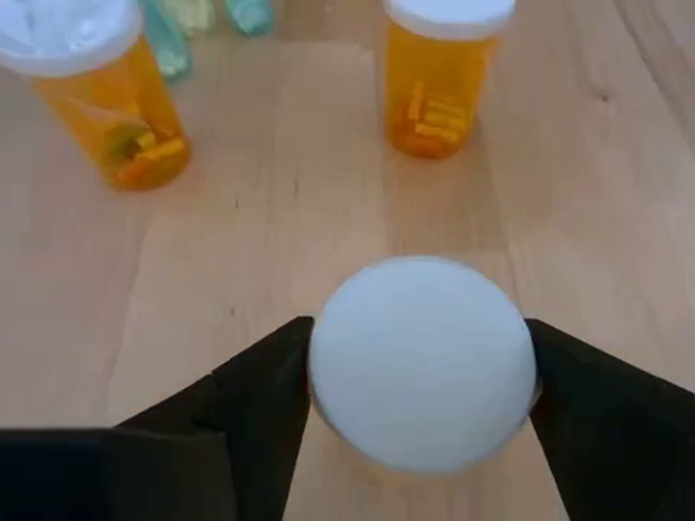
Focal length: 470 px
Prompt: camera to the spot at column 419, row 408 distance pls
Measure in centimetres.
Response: 8.5 centimetres

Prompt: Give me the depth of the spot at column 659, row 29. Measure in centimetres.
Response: 25.2 centimetres

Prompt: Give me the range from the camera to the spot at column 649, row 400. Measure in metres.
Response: 0.065 metres

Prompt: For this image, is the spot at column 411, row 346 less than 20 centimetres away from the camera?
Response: yes

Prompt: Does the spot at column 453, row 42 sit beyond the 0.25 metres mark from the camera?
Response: no

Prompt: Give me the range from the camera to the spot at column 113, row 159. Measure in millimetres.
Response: 183 millimetres

